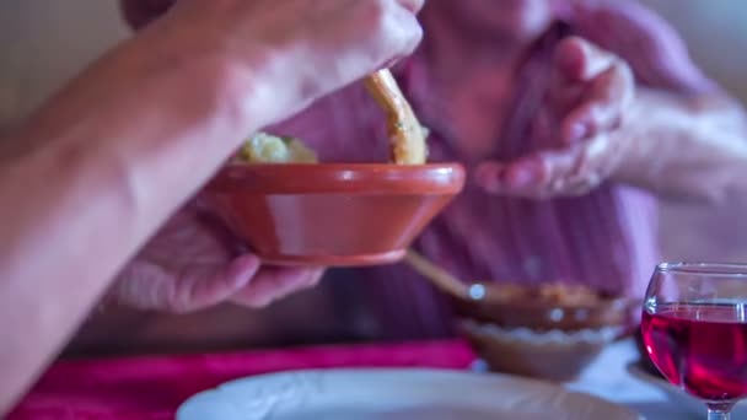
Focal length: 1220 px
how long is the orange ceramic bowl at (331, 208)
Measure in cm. 16.0 cm
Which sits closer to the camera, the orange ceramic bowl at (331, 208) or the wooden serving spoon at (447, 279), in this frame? The orange ceramic bowl
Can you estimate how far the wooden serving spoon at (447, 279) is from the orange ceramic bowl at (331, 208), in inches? 13.2 in
